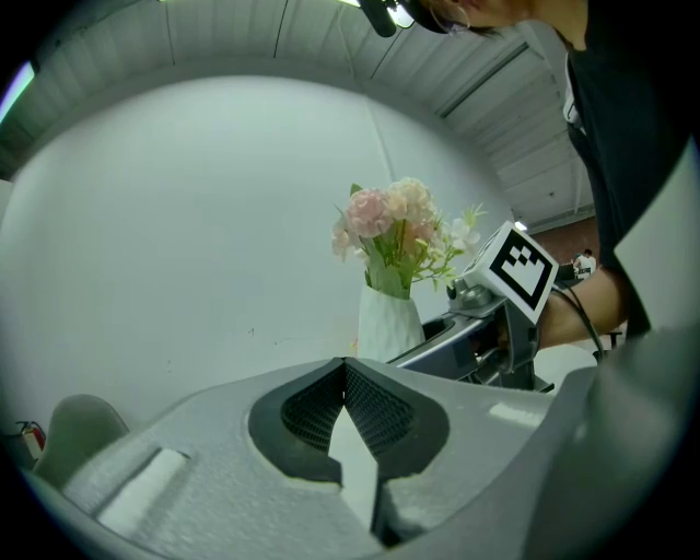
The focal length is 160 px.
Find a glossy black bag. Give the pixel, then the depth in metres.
I don't see a glossy black bag.
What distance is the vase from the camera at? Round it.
Approximately 0.14m
